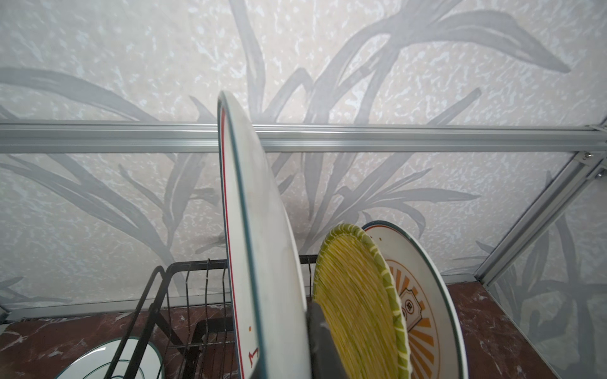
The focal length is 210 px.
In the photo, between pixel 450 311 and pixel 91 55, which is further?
pixel 91 55

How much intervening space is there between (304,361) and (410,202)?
0.45 m

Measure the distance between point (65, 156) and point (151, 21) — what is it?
0.763 feet

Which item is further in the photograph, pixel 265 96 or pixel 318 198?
pixel 318 198

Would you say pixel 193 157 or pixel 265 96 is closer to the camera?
pixel 265 96

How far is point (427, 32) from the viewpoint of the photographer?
0.28 metres

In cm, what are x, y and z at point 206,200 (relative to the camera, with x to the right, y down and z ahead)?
(-16.4, 1.7, 38.9)

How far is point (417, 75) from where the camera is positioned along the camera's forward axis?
0.31m

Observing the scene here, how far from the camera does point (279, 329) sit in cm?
6.3

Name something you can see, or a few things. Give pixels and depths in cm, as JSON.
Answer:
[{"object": "yellow striped plate", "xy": [358, 295], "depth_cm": 21.3}, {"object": "orange sunburst", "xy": [425, 335], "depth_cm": 17.3}]

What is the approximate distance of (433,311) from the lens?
165mm

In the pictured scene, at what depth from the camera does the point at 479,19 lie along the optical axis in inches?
10.87

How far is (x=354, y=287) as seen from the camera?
0.22m

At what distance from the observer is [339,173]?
0.39 metres

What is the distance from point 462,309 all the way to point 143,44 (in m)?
0.78

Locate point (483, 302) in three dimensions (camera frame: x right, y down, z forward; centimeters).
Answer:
(47.0, 26.1, 53.3)

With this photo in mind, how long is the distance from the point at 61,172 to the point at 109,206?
3.04 inches

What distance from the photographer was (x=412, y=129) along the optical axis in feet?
1.04
